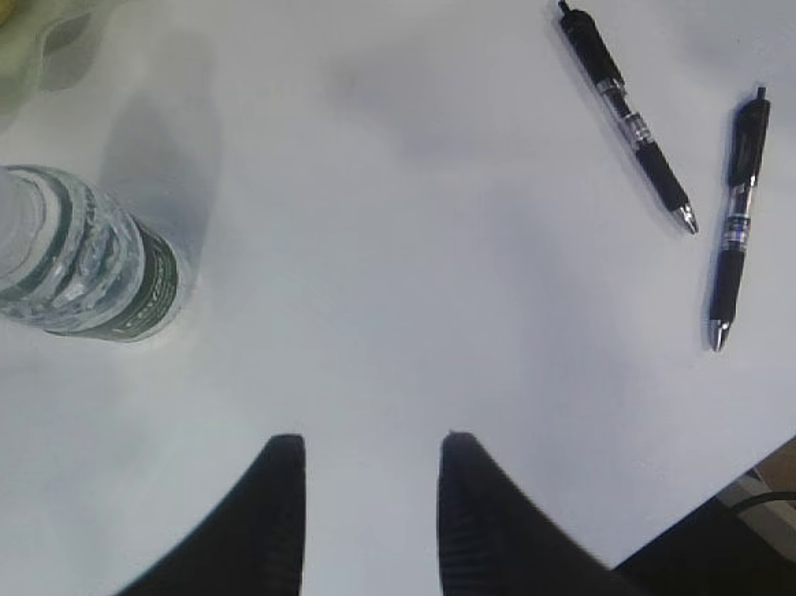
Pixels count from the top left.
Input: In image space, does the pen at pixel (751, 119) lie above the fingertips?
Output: Yes
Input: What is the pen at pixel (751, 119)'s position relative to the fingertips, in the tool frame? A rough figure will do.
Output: 8 inches to the right / 1 inch up / 11 inches forward
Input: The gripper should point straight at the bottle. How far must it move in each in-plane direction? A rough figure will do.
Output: 4 inches to the left / 0 inches up
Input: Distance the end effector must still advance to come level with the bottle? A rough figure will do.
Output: Approx. 5 inches
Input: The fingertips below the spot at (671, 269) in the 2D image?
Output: Yes
